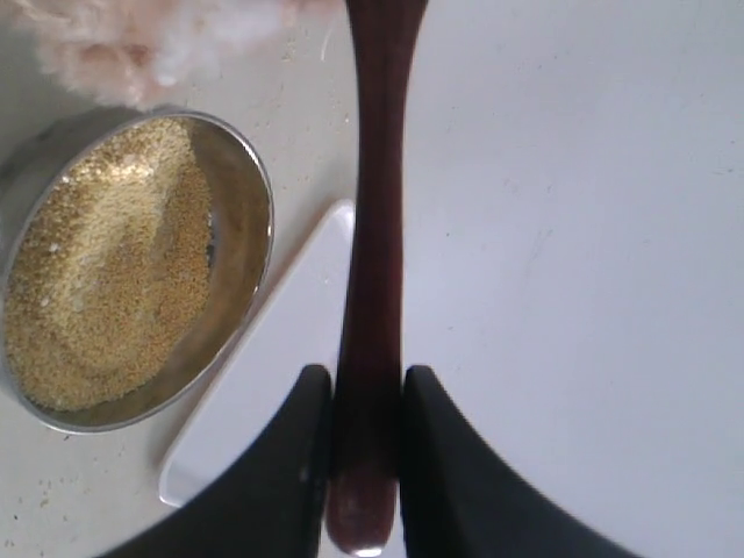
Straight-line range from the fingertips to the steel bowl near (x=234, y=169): 17.4cm.
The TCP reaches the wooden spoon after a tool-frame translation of 0.1cm to the left, 0.4cm down and 1.9cm back.
